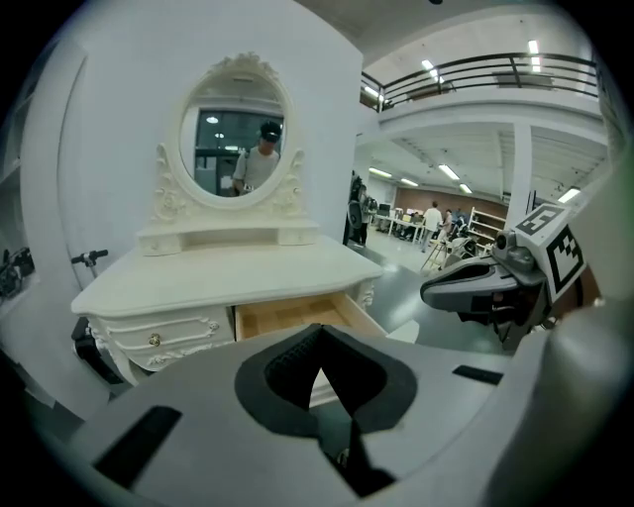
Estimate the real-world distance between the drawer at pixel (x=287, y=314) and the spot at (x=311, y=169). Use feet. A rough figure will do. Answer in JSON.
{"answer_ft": 2}
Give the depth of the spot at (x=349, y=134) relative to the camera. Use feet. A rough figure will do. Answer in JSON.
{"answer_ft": 2}
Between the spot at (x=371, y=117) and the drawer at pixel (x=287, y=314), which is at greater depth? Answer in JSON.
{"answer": "spot at (x=371, y=117)"}
